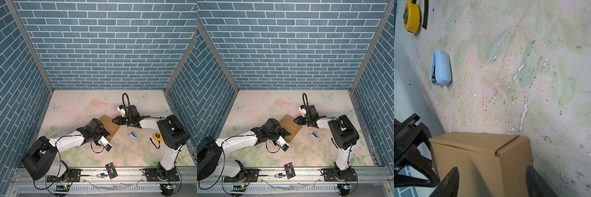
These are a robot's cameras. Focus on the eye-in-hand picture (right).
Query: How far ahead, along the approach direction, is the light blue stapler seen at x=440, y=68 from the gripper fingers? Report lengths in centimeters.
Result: 14.7cm
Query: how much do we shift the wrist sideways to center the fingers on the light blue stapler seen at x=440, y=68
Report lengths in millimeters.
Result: left: 89mm
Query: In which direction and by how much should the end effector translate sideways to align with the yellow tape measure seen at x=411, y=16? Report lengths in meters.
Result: left: 0.182m
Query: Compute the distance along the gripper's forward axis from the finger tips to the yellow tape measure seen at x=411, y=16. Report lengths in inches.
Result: 10.2in
